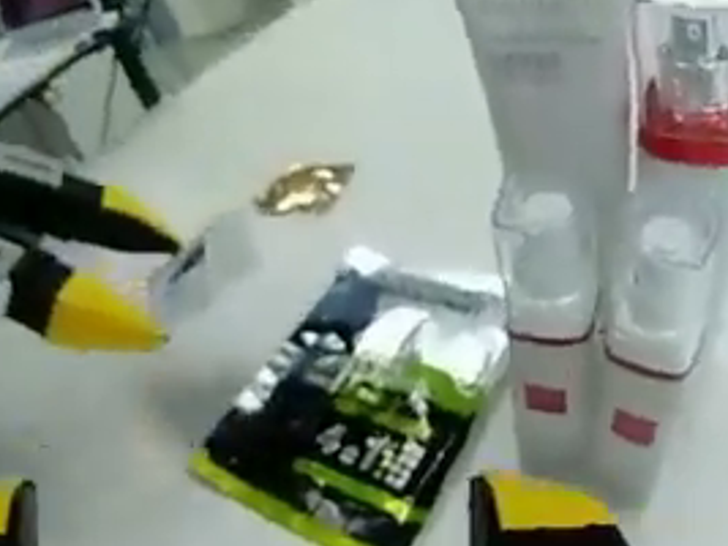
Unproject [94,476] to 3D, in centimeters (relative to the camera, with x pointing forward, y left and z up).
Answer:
(27.5, 14.1, -11.3)

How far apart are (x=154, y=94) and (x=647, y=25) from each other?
82.4cm

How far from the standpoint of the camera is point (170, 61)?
3.289 meters

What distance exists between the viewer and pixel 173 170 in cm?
52.9

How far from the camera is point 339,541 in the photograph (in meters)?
0.220

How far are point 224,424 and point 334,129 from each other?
0.297 metres

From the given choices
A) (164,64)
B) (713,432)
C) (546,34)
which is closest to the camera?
(546,34)

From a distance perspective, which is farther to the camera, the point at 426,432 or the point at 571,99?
the point at 426,432

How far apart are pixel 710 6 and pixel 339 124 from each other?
15.64 inches

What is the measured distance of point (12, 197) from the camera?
234mm

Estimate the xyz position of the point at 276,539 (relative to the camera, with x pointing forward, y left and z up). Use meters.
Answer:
(0.229, 0.033, -0.115)

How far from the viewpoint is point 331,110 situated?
0.527 meters

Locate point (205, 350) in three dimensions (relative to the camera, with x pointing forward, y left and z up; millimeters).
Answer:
(329, 92, -47)

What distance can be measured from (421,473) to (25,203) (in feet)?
0.716

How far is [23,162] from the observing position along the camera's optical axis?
24.4 centimetres

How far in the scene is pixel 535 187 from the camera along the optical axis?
0.160 metres

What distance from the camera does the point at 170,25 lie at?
3314 mm

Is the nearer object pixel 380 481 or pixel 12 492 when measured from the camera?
pixel 12 492

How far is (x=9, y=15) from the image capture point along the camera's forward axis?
2.355 feet

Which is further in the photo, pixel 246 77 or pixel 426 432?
pixel 246 77

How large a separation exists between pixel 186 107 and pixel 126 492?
51.6cm

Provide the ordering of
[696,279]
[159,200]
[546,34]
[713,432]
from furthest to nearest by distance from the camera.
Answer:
[159,200]
[713,432]
[546,34]
[696,279]

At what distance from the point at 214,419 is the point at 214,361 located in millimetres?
42
